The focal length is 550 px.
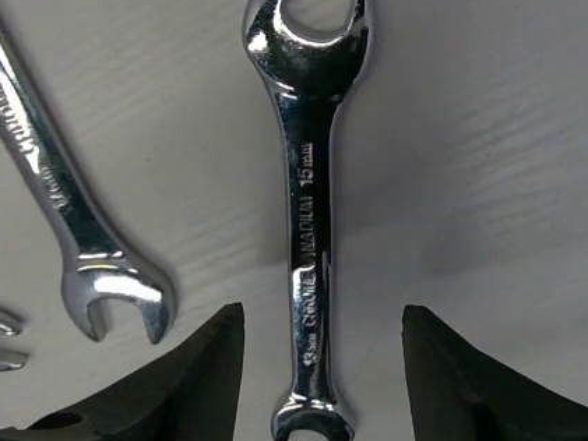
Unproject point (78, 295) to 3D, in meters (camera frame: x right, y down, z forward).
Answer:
(-0.067, 0.023, 0.174)

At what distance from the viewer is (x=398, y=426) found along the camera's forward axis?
18.3 centimetres

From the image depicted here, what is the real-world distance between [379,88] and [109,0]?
6.8cm

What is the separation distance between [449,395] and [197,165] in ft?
0.303

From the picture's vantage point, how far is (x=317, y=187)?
0.144m

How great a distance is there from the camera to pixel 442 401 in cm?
9.3

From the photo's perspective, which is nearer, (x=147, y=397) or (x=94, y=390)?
(x=147, y=397)

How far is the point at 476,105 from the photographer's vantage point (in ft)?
0.438

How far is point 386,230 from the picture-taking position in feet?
0.498

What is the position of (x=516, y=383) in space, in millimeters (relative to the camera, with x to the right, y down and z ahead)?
(36, 26, 86)

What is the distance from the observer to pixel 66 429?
6.8 centimetres

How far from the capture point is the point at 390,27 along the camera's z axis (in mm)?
129

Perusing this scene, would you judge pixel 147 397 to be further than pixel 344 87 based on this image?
No

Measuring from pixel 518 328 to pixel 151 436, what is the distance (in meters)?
0.124

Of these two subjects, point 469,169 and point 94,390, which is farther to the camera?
point 94,390

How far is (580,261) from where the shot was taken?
14.8cm

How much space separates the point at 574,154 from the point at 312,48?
0.234 feet

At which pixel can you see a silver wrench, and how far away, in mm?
(310,173), 143 mm
